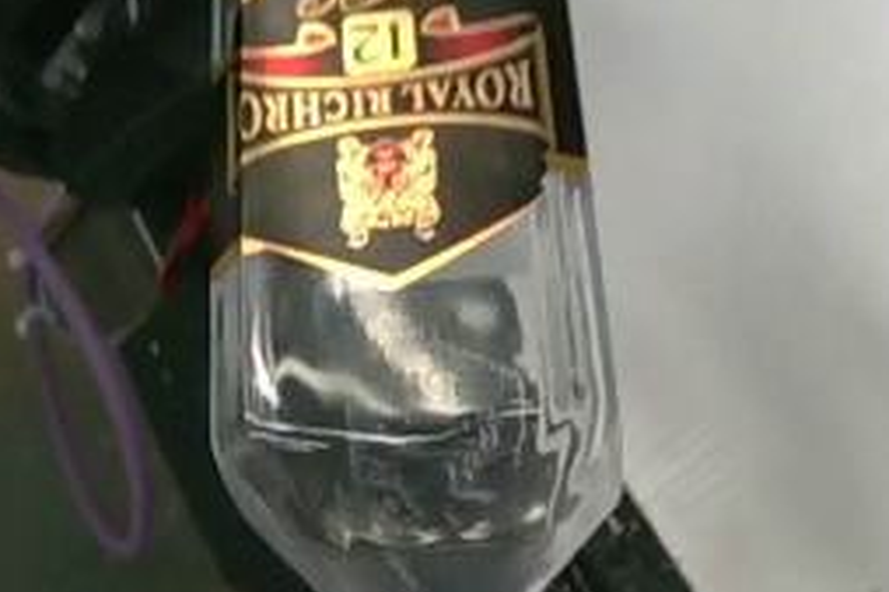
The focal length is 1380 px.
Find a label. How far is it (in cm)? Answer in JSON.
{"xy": [400, 110], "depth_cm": 22.8}
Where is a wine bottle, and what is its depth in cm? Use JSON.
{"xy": [414, 429], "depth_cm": 21.6}
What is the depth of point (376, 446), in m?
0.22
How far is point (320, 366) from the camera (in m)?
0.22
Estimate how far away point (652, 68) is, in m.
0.49
